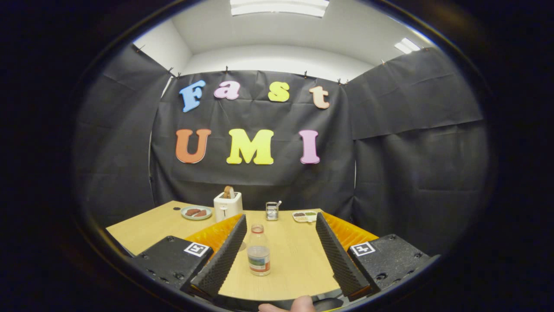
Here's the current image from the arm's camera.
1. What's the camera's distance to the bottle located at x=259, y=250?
0.27 meters
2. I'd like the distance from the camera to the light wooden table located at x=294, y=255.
0.40 meters
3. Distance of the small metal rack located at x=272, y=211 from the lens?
0.76 meters
